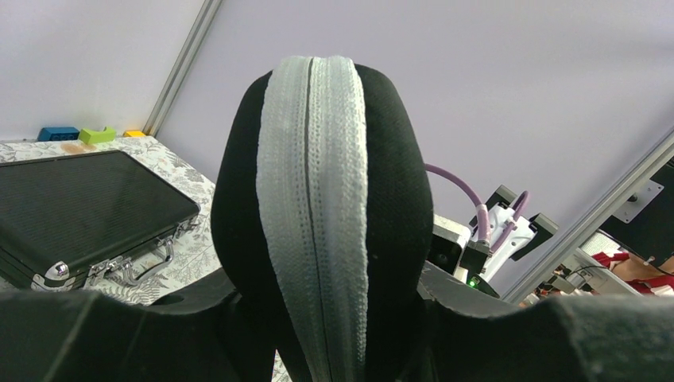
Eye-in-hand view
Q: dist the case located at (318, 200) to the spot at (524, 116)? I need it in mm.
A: 831
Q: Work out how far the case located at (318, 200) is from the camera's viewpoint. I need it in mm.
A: 75
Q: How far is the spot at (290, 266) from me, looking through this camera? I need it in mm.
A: 77
